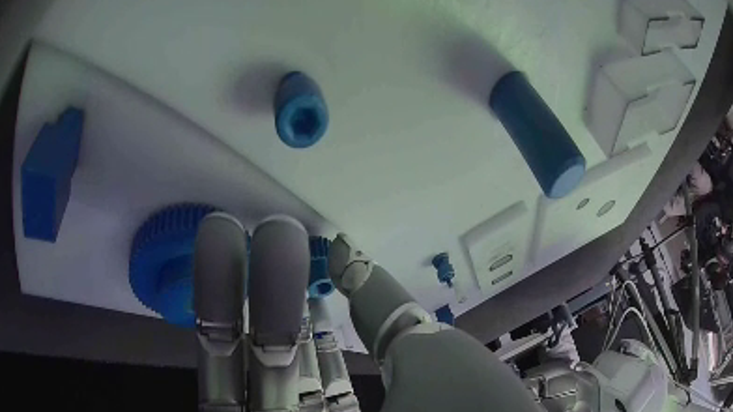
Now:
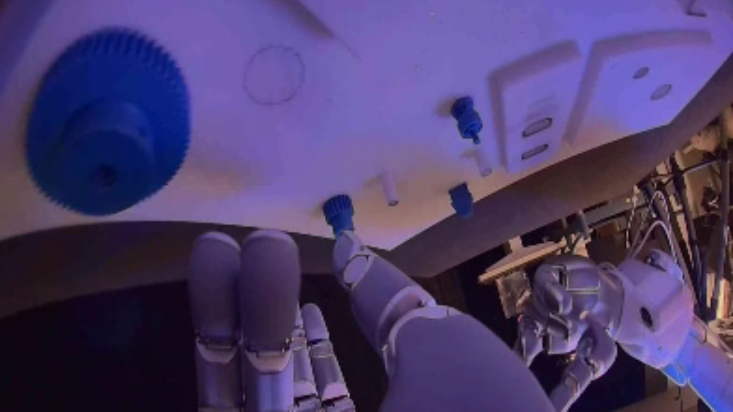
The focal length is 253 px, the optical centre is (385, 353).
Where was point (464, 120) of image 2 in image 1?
[441, 271]
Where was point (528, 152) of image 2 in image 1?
[496, 279]
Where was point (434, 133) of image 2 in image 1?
[420, 277]
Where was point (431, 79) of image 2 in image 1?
[415, 247]
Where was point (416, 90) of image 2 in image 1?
[405, 254]
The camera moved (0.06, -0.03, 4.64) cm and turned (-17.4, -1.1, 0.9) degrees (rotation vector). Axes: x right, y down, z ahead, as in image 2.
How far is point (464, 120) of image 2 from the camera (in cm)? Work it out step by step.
Same point in image 1: (441, 271)
Lens distortion: too large to triangulate
Depth ≈ 11.1 cm
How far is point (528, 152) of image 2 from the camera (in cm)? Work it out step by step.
Same point in image 1: (496, 279)
Lens distortion: too large to triangulate
Depth ≈ 16.4 cm
